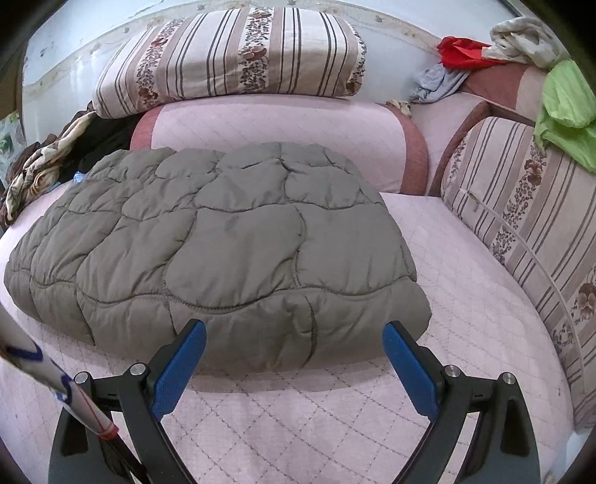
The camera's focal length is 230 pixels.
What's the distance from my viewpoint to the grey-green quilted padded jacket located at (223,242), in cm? About 18 cm.
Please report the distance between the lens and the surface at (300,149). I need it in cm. About 30 cm.
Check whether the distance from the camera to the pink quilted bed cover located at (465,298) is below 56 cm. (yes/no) Yes.
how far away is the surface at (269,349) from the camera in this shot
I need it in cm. About 15 cm.
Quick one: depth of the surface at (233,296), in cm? About 15 cm.
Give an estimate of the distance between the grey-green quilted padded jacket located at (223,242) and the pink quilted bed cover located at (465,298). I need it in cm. About 34 cm.
